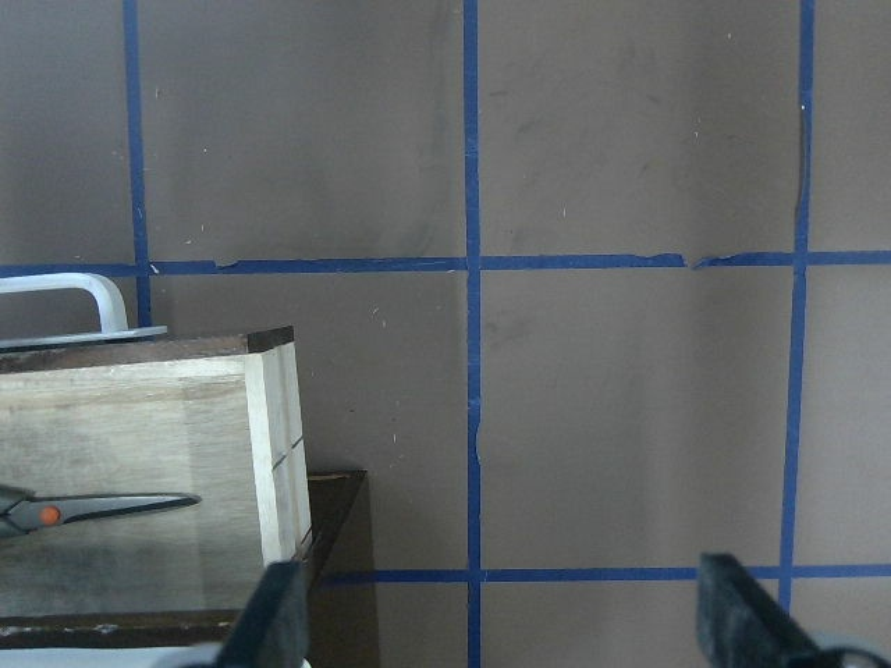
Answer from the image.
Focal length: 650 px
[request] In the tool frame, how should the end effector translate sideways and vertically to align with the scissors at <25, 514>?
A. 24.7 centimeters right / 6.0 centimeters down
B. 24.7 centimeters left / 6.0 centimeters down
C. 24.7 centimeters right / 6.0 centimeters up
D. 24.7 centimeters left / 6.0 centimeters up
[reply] B
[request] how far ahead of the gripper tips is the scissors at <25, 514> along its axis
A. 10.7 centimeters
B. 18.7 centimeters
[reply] B
